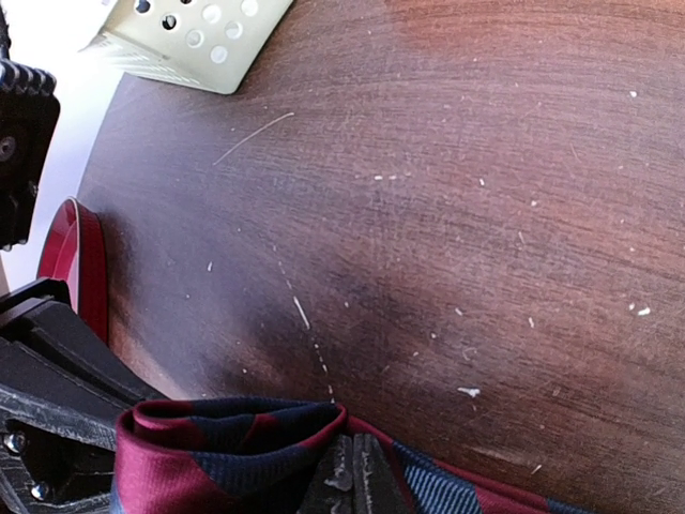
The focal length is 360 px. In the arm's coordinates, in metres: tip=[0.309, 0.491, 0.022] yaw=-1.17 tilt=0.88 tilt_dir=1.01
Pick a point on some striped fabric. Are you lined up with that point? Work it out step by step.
Striped fabric: pixel (184, 477)
Spot straight below the gripper: (353, 450)
Offset right in the picture ~ -0.003 m
Offset up in the picture ~ 0.003 m
Picture right, in the arm's axes = (cos(yaw), sin(yaw)) = (cos(-1.17), sin(-1.17)) = (0.390, -0.921)
Picture up, in the arm's axes = (-sin(yaw), cos(yaw)) = (0.921, 0.390)
Move = offset right * picture right + offset up * picture up = -0.003 * (0.390, -0.921) + 0.003 * (0.921, 0.390) = (0.002, 0.004) m
Goal = tip + move = (0.309, 0.491) + (0.002, 0.004) = (0.311, 0.495) m
Length of the move = sqrt(0.002**2 + 0.004**2) = 0.004 m
Lined up (within 0.02 m)? 0.004 < 0.02, so yes
